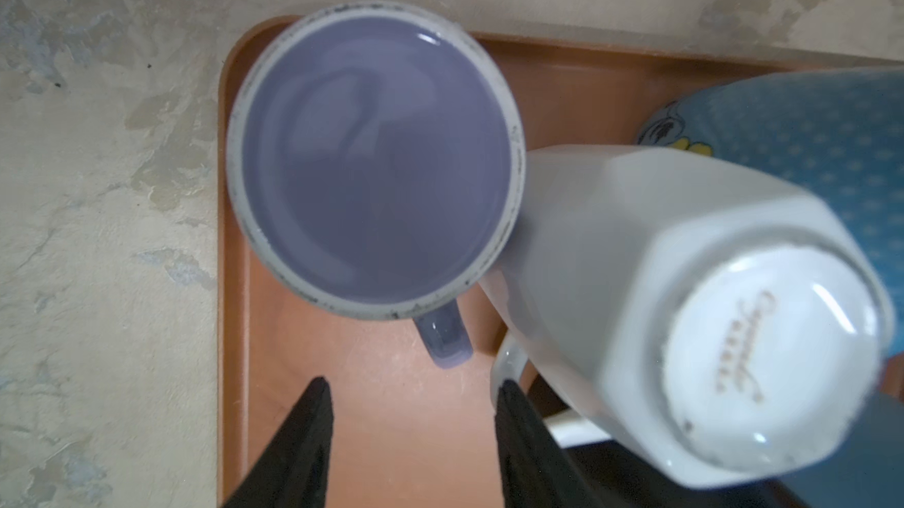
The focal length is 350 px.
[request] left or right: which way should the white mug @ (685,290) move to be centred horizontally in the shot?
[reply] Left
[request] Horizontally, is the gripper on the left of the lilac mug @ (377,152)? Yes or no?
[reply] No
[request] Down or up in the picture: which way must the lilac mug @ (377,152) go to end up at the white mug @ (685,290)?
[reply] Down
